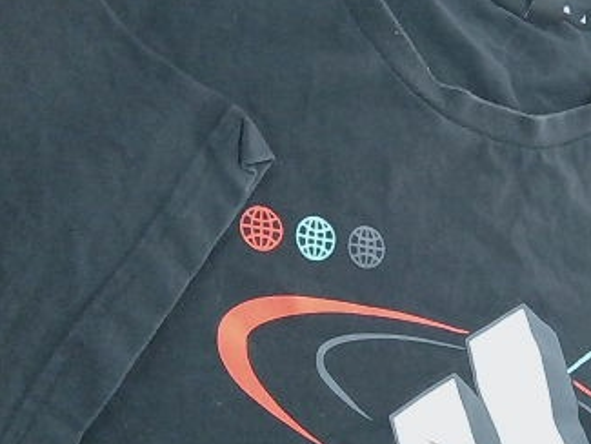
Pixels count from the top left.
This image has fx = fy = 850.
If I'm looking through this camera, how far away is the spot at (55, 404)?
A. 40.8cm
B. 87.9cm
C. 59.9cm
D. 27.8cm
D
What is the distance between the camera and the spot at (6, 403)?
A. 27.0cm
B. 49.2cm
A
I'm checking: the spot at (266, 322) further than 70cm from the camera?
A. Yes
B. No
B
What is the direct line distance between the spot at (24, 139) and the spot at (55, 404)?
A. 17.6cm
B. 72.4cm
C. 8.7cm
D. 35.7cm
C
